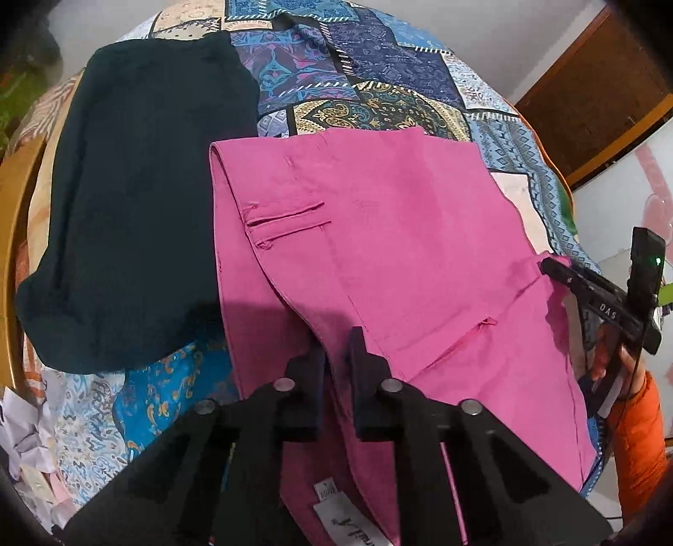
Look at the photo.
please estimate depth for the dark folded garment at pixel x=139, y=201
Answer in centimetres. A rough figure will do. 13
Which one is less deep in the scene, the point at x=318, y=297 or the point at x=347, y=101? point at x=318, y=297
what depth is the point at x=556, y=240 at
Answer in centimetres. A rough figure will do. 27
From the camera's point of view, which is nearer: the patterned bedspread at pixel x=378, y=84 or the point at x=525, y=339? point at x=525, y=339
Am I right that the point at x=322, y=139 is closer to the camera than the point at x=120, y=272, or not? no
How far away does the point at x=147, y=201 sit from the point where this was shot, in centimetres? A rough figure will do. 13
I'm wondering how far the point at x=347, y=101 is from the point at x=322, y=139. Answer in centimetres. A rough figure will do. 8
